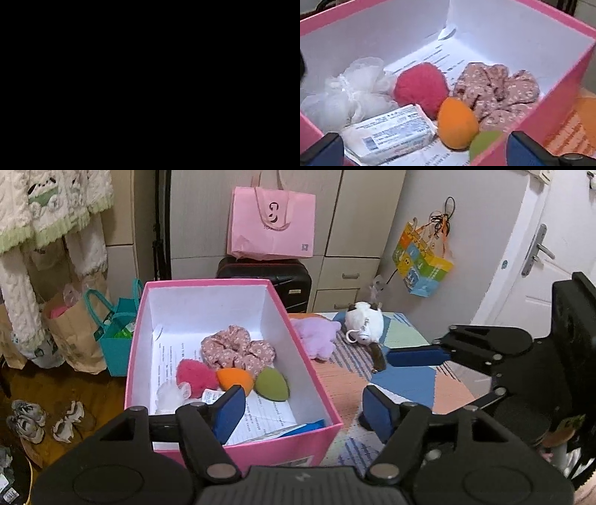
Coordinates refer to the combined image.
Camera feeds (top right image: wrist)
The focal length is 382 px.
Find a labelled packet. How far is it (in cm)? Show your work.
Location: (391, 131)
Edge pixels: (382, 115), (398, 157)
Span in the image = sqrt((398 - 382)^2 + (157 - 115)^2) = 45 px
Actual span: about 4.3 cm
Distance from the camera = focal length * actual span / span in the image = 382 * 4.3 / 45 = 36.5 cm
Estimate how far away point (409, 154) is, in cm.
35.6
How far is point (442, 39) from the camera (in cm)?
51.5
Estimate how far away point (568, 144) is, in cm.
38.4
